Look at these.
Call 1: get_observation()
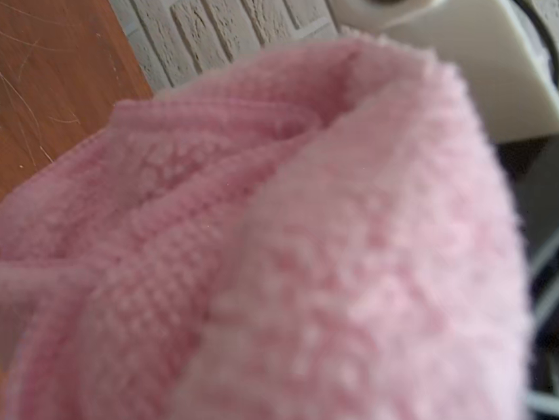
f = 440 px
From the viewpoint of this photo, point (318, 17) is 0.54 m away.
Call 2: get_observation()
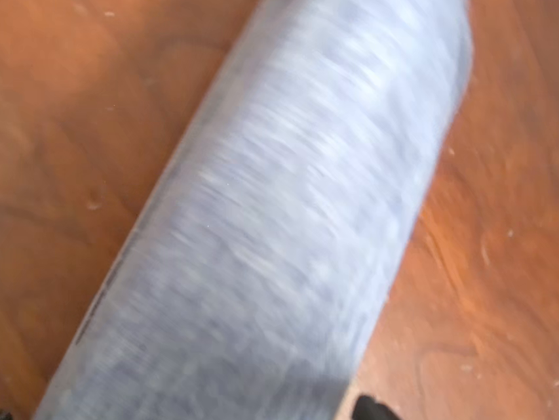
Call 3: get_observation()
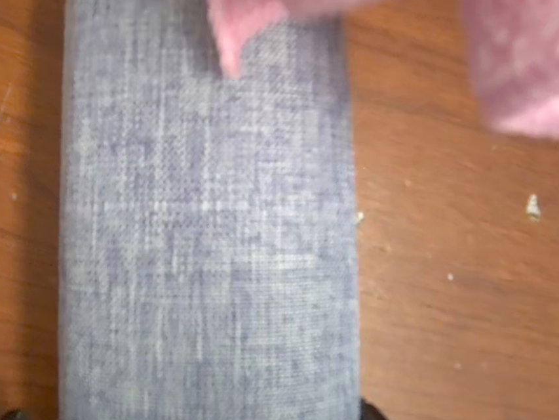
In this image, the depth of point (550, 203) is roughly 0.15 m.
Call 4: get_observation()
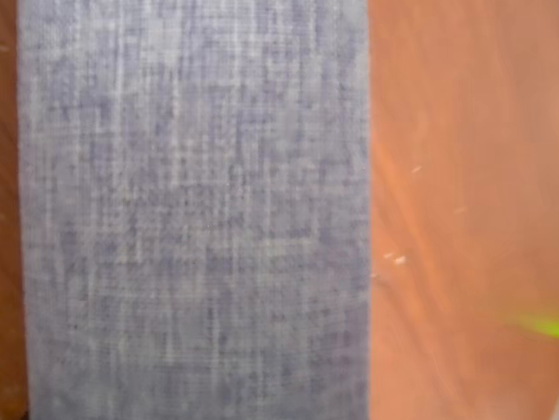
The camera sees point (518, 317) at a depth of 0.25 m.
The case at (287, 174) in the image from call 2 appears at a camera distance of 0.09 m.
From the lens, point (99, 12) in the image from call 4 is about 0.06 m away.
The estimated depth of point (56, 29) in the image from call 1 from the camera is 0.38 m.
